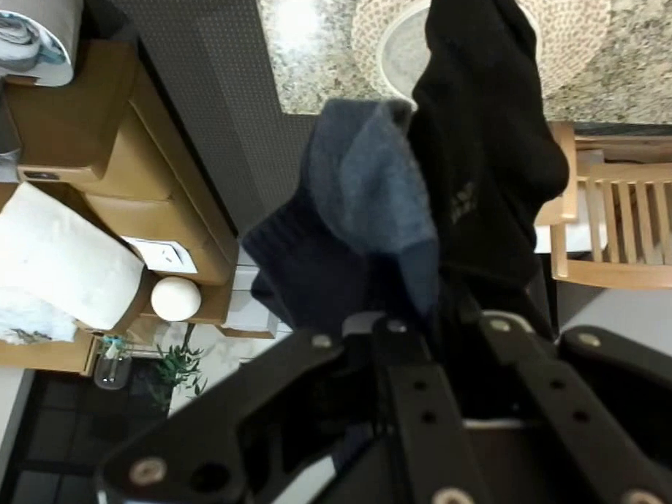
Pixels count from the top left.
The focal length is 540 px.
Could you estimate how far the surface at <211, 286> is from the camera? 3.573 m.
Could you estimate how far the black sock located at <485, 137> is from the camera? 0.165 m.
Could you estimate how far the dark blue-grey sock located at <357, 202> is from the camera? 0.140 m.
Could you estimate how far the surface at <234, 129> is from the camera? 2.690 m.
